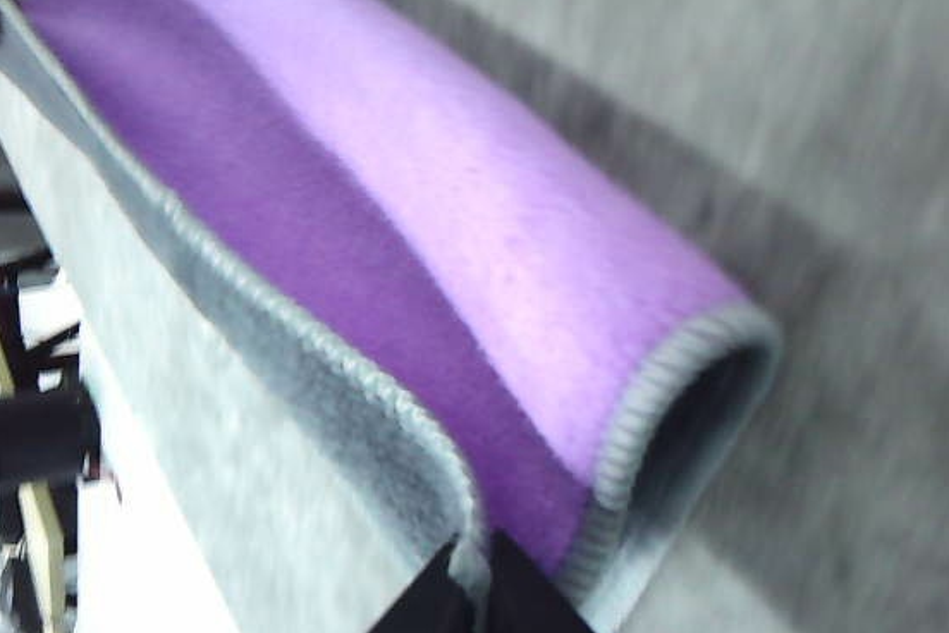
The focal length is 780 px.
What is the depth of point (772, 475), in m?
0.114
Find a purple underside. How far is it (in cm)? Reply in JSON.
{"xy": [181, 97], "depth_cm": 18.6}
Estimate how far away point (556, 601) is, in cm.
10.0
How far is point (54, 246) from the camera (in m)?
0.528
